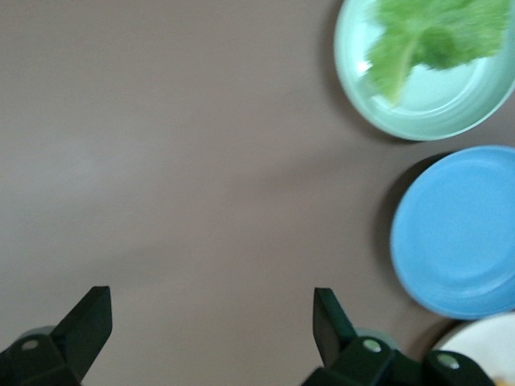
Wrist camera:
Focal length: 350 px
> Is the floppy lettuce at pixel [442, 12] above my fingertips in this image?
Yes.
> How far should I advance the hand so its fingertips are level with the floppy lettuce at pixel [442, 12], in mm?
202 mm.
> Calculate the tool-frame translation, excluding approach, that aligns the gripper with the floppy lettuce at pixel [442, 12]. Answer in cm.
Right 22 cm; up 21 cm.
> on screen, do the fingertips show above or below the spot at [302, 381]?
Above.
